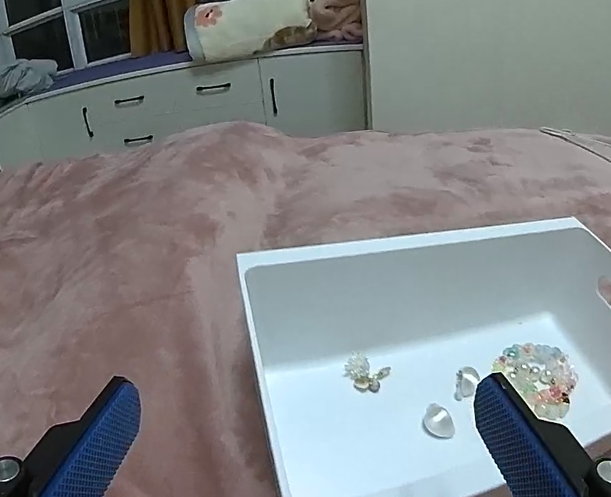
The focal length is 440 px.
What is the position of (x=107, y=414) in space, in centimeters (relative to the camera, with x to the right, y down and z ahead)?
(-4.5, 3.7, 8.7)

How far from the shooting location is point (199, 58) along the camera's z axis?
141.1 cm

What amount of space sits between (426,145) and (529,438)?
673mm

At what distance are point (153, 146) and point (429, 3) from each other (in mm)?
844

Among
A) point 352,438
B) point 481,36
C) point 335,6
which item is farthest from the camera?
point 335,6

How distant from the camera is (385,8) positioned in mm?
1040

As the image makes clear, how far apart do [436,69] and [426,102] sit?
103 millimetres

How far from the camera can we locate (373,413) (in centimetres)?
29.3

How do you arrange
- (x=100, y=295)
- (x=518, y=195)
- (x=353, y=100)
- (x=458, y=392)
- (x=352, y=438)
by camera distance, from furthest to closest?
(x=353, y=100)
(x=518, y=195)
(x=100, y=295)
(x=458, y=392)
(x=352, y=438)

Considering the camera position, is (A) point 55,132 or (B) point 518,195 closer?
(B) point 518,195

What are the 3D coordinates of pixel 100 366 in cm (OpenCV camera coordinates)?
(-15.3, 8.6, 29.2)

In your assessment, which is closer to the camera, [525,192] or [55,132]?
[525,192]

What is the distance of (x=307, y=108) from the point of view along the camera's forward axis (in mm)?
1526

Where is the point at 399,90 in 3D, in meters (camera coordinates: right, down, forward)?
(0.267, -0.447, 1.168)

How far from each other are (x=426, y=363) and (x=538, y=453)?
265 mm

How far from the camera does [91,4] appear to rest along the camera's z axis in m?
1.859

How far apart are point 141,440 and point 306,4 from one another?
145.7 cm

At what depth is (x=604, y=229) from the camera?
0.448 metres

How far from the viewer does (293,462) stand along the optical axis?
0.263m

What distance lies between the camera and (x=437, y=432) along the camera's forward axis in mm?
274

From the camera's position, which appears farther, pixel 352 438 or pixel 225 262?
pixel 225 262

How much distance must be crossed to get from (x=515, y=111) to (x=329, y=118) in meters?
0.661

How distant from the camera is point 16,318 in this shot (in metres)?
0.414
